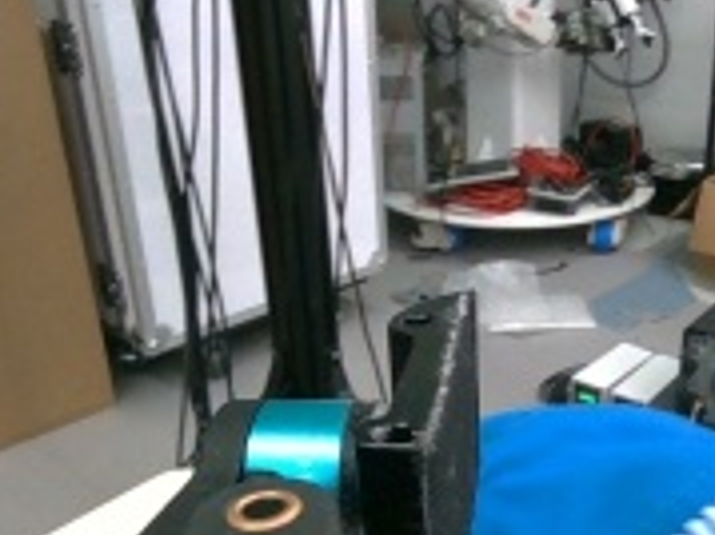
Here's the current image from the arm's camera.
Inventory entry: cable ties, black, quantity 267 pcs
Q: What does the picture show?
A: It shows a cluttered workshop or lab with a black gripper in front, and cables and equipment on a round wheeled base behind.
Q: What's the distance to the point @ (581, 533) from the camera position? (Unit: m)
A: 0.14 m
Q: Could you check which is nearer to the camera, the spot at pixel (413, 189) or the spot at pixel (53, 41)?
A: the spot at pixel (53, 41)
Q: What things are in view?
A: Black gripper, teal cylinder, blue surface, black post, cables, white panel, brown board, wheeled base, small silver boxes, plastic sheets.
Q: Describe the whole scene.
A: A black gripper with a shiny teal cylinder is in the foreground, beside a smooth bright blue surface. Behind it are a dark vertical post, hanging black cables and a white panel with a metal frame. Further back, a round white wheeled base holds red cables and other equipment on a grey floor.
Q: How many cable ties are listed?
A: The entry lists 267 pcs of cable ties.
Q: At what distance from the camera does the spot at pixel (561, 69) appear? (Unit: m)
A: 3.02 m
